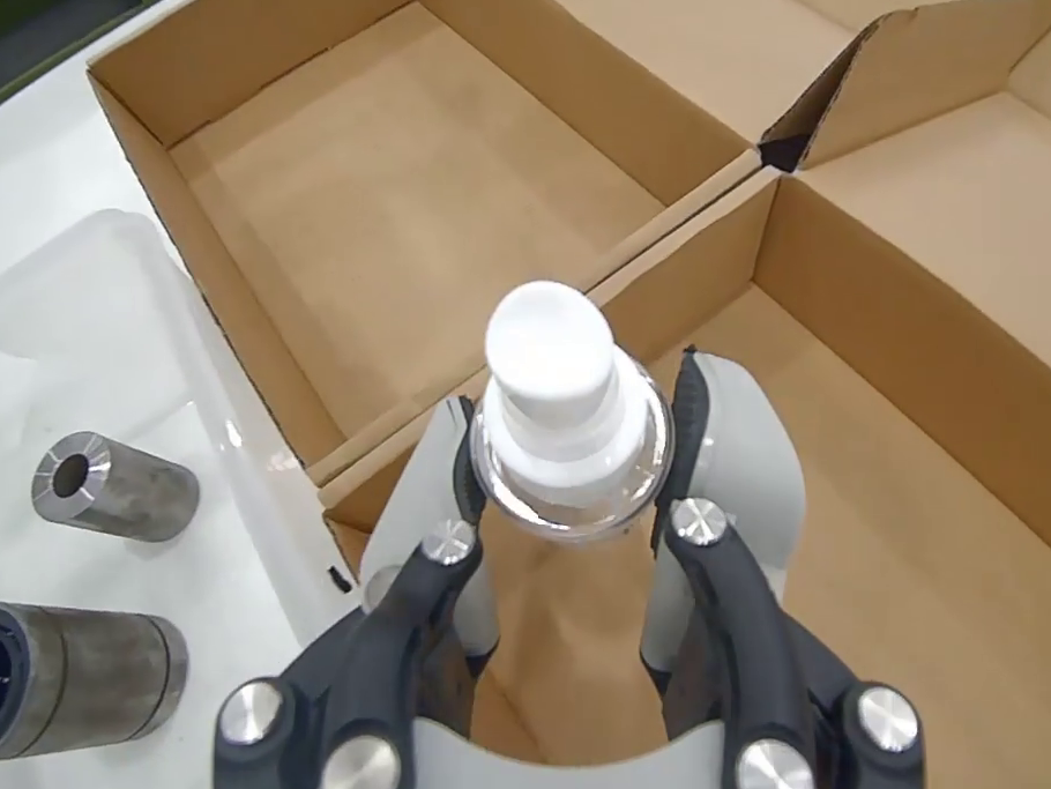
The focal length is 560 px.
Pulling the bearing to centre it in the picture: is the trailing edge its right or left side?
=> left
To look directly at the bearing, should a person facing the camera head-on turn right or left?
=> right
